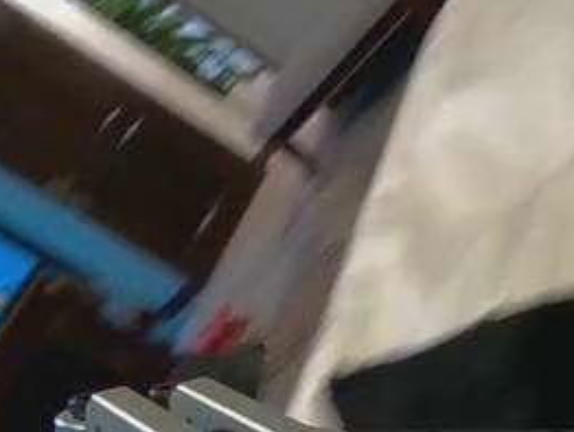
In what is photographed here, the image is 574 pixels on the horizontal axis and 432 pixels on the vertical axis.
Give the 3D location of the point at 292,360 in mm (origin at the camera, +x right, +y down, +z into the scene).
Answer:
(25, 445, 2728)

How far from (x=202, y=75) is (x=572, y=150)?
5698mm

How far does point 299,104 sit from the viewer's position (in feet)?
12.220

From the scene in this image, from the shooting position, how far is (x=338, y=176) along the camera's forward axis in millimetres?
3631

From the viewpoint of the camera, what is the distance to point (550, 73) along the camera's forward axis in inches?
17.55

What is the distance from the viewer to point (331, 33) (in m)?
3.422

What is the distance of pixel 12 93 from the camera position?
4798 millimetres

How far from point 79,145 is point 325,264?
7.407ft

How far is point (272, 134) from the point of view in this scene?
3.863 m

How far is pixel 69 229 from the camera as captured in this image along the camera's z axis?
15.748ft

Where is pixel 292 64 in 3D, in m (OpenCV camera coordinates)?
(0.028, -0.654, 3.733)

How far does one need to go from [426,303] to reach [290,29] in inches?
159.52

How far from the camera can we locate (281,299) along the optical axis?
130.02 inches

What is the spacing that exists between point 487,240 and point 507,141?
0.245 ft

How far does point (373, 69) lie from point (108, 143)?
5.156 ft

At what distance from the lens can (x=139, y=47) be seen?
17.572 ft

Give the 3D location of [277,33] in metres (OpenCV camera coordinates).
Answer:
(-0.045, -0.932, 4.424)
